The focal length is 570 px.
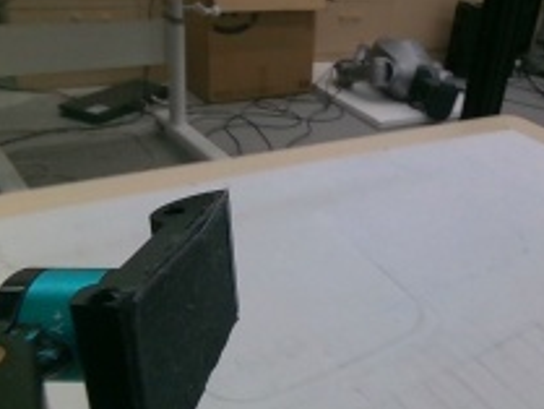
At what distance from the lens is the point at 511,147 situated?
0.596 m

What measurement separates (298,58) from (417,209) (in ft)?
7.514

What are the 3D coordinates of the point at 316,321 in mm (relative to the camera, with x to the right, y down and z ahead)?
(27, 70, 338)

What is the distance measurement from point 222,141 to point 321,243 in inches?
72.41

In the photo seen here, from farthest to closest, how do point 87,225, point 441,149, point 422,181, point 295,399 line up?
point 441,149 > point 422,181 > point 87,225 > point 295,399

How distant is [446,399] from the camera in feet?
0.935

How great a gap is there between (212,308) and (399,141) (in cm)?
55.3

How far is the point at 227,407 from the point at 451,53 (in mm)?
3312

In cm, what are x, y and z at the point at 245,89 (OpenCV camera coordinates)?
(-10.7, -51.5, 260.2)

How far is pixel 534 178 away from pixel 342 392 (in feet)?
1.148

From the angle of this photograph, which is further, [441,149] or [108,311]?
[441,149]

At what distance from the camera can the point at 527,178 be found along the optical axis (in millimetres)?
528

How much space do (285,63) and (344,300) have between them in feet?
7.816

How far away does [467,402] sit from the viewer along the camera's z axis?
282mm

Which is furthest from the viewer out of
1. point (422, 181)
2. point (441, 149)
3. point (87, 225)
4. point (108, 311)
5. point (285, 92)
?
point (285, 92)

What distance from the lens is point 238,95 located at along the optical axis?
259.3 centimetres

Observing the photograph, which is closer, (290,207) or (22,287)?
(22,287)

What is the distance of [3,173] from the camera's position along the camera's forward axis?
1.764 m

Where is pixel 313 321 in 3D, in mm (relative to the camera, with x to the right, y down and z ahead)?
(25, 69, 338)

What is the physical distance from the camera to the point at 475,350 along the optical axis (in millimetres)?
316

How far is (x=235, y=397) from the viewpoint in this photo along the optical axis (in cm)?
28.9

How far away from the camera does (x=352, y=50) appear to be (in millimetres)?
3161
